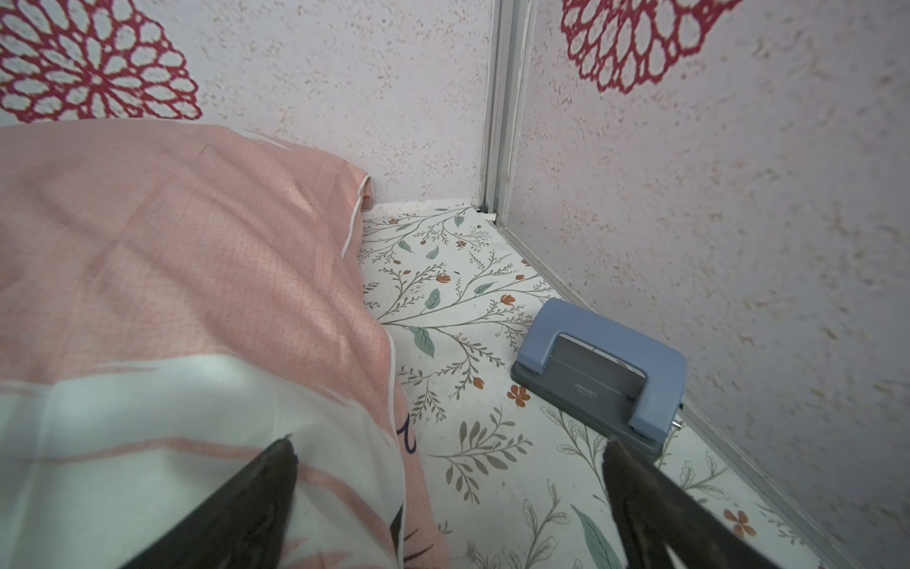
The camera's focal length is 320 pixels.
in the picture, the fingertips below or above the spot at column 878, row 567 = above
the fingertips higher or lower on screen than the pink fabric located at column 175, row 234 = lower
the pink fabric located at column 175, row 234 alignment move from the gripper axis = left by 13.7 centimetres, up by 3.7 centimetres
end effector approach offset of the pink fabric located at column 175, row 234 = 8.6 centimetres
